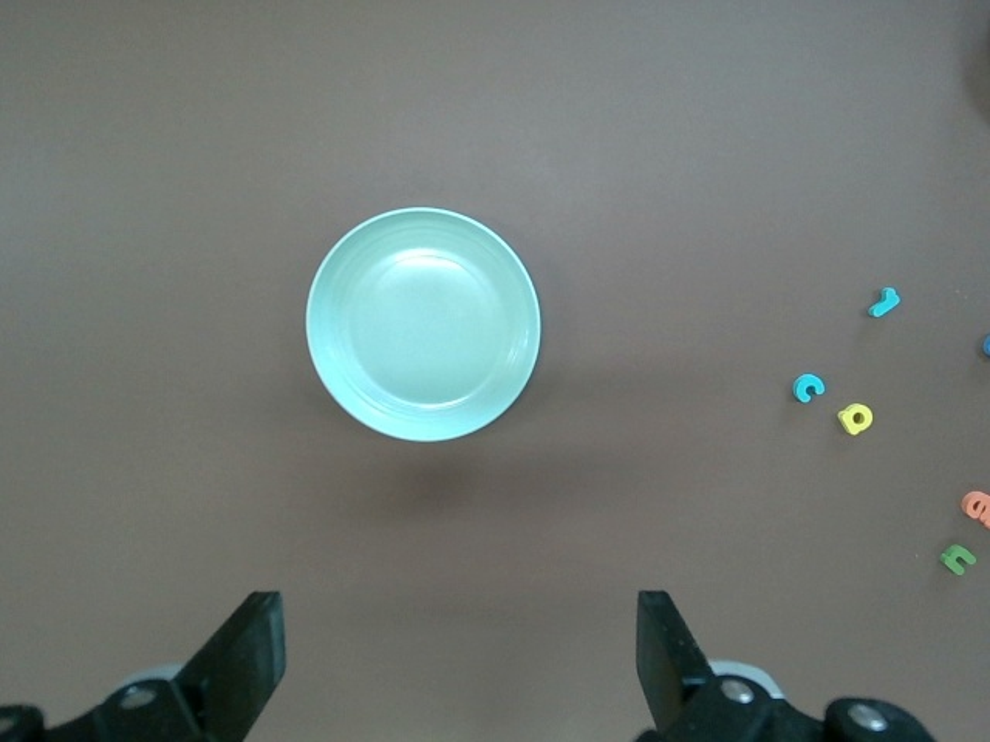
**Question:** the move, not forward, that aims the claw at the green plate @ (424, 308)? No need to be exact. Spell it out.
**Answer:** Six centimetres left, then nine centimetres up

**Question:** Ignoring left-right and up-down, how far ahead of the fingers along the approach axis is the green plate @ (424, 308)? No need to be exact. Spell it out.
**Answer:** Thirty-seven centimetres

